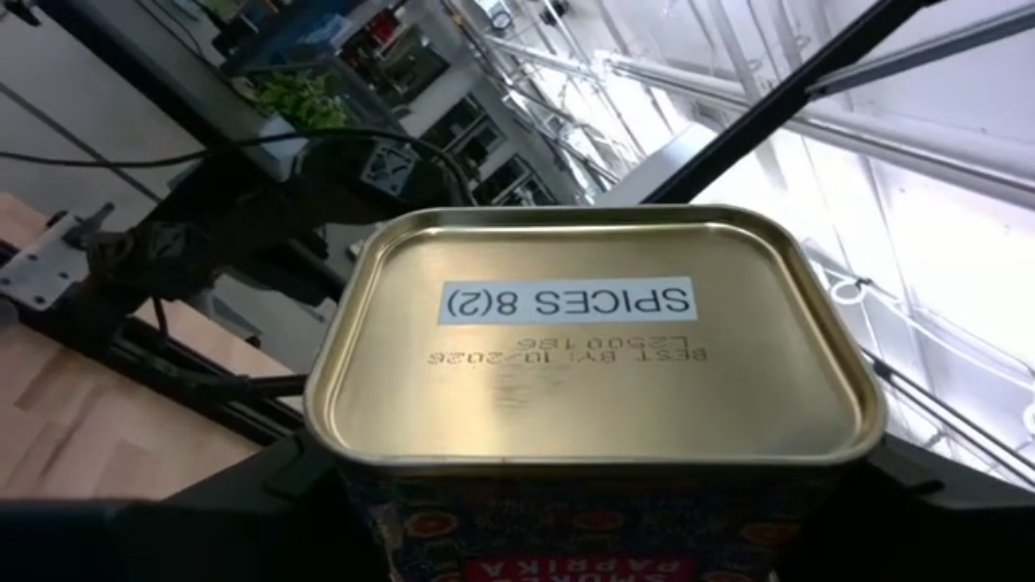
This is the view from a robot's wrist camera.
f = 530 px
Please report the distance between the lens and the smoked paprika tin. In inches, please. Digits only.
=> 2.6
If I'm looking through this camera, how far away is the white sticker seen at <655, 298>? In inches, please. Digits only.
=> 3.0
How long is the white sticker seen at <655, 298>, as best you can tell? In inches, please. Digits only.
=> 1.4
